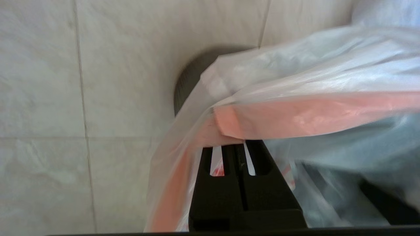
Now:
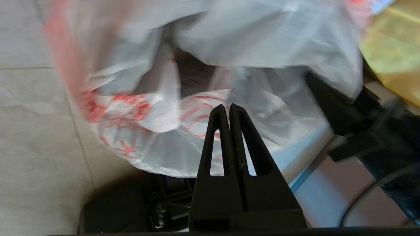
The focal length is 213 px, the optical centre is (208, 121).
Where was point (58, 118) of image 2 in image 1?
[78, 189]
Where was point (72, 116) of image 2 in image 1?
[91, 188]
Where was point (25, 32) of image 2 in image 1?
[67, 106]
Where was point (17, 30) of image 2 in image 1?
[61, 104]
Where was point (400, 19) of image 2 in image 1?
out of view
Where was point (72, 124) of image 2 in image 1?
[90, 196]
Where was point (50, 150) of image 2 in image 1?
[62, 223]
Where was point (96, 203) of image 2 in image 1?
out of view
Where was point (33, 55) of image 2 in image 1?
[69, 126]
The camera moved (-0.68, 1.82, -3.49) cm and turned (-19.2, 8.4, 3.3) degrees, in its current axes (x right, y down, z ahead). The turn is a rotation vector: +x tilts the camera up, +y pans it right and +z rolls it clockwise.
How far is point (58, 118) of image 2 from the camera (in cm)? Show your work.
In image 1: (78, 189)
Lens distortion: small
Corrected for the turn = (78, 189) rotated by (19.2, -8.4, -3.3) degrees = (42, 127)
Shift in x = 42 - 58 = -16 px
Pixels from centre = 42 - 208 = -166 px
Depth = (focal length * move right - pixels from centre * move ahead) / shift = (213 * (-0.68) - (-166) * (-3.49)) / (-16) = (-144.84 - 579.34) / (-16) = -724.18 / (-16) = 45.3 cm
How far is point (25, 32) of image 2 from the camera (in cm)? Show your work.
In image 1: (67, 106)
Lens distortion: small
Corrected for the turn = (67, 106) rotated by (19.2, -8.4, -3.3) degrees = (-2, 34)
Shift in x = -2 - 25 = -27 px
Pixels from centre = -2 - 208 = -210 px
Depth = (focal length * move right - pixels from centre * move ahead) / shift = (213 * (-0.68) - (-210) * (-3.49)) / (-27) = (-144.84 - 732.9) / (-27) = -877.74 / (-27) = 32.5 cm
